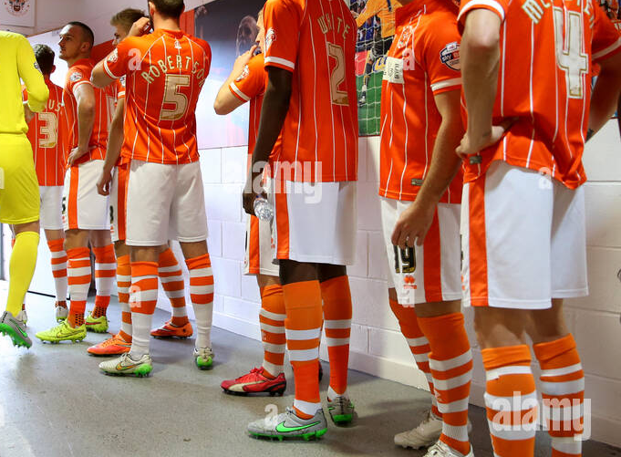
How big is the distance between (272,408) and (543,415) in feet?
3.77

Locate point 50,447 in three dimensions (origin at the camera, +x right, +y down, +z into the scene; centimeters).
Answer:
(-89, 75, 242)

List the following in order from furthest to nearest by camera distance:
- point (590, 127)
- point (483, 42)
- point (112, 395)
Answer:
point (112, 395)
point (590, 127)
point (483, 42)

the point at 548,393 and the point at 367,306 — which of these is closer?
the point at 548,393

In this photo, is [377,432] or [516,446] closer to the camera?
[516,446]

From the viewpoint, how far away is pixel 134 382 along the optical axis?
3.27 metres

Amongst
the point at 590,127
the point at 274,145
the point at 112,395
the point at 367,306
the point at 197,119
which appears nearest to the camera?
the point at 590,127

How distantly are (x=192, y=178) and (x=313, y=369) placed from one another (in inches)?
54.7

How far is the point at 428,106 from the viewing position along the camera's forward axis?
2.17 m

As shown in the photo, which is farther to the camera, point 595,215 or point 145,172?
point 145,172

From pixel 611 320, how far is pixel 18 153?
288cm

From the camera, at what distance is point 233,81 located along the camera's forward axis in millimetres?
2774

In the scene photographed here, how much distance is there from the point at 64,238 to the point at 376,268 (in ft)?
7.17

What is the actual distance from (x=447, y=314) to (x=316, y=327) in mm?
493

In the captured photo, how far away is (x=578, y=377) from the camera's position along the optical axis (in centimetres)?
193

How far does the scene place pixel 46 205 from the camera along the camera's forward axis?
467cm

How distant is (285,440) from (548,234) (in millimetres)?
1283

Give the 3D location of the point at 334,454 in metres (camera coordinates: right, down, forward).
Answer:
(0.08, 0.76, 2.43)

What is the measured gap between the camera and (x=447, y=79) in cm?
200

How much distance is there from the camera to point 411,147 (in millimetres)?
2189

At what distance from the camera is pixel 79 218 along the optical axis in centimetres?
430

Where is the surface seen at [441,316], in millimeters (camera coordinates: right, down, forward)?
(394, 267, 2189)

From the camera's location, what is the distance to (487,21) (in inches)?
65.2
